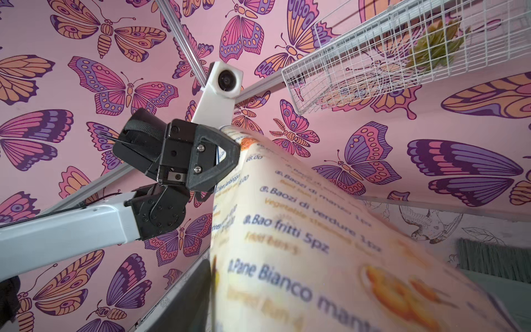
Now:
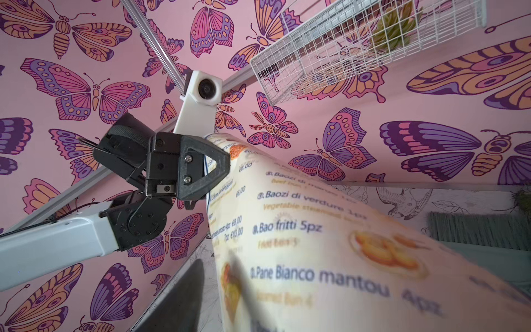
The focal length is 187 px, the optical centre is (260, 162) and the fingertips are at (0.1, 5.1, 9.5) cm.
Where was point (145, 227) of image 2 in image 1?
[166, 218]
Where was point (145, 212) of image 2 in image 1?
[164, 204]
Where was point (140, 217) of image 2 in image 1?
[160, 209]
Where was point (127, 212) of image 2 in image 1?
[149, 203]
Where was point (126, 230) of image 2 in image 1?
[148, 220]
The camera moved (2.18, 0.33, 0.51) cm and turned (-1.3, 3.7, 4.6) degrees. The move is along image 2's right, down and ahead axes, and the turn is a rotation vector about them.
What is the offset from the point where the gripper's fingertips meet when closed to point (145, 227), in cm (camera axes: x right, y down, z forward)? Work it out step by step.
In image 1: (166, 218)
Lens distortion: small, but non-square pixels can throw off triangulation
Depth by eye: about 28.0 cm
Right of the camera: about -17.2 cm
Down from the camera: about 9.0 cm
Offset = (right, down, depth) - fingertips = (-17.2, 9.0, 28.0) - (0.1, 5.1, 9.5) = (-17.3, 3.9, 18.5) cm
Between the fingers? no
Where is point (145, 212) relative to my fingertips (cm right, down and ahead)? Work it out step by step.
In image 1: (164, 204)
Lens distortion: small
Corrected for the turn = (164, 204) rotated by (1.3, -3.7, -4.6) degrees = (152, 209)
Shift in x = 152 - 145 = 7 px, too small to triangulate
Depth by eye: about 27.5 cm
Right of the camera: about -17.1 cm
Down from the camera: about 6.8 cm
Offset = (right, down, depth) - fingertips = (-17.1, 6.8, 27.5) - (0.1, 5.1, 9.5) = (-17.2, 1.7, 18.0) cm
Between the fingers? no
